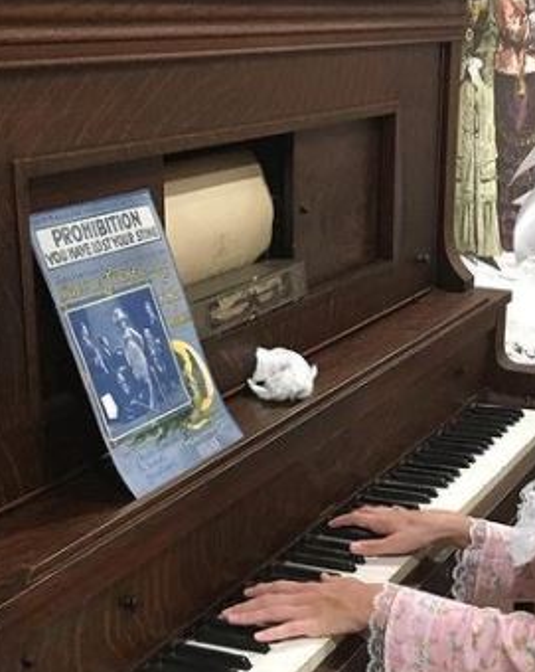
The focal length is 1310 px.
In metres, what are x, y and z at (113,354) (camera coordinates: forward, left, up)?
(1.46, 0.17, -0.02)

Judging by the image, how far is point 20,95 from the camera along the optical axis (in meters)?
1.35

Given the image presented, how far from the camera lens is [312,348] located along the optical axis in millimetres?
2026

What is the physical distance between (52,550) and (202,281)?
59 cm

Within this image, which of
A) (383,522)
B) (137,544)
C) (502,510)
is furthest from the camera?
(502,510)

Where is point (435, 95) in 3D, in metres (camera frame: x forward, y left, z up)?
(2.36, -0.30, 0.42)

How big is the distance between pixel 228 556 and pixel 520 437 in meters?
0.81

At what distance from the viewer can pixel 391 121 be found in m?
2.23

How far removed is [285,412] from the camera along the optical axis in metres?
1.73

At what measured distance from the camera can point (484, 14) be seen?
4893mm

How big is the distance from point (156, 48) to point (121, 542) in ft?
1.84

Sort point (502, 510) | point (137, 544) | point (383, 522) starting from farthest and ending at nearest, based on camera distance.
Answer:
point (502, 510) → point (383, 522) → point (137, 544)

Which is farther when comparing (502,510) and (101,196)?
(502,510)

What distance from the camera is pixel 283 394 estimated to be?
176cm

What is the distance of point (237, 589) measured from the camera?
163 cm

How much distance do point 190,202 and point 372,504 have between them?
20.7 inches

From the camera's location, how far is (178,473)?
151 cm

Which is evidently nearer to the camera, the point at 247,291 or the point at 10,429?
the point at 10,429

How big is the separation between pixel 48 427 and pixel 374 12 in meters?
0.92

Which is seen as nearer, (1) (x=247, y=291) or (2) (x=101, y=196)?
(2) (x=101, y=196)

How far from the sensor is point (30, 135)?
138cm

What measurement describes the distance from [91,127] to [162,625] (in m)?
0.55

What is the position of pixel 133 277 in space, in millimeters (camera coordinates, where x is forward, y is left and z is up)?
(1514, 150, 64)
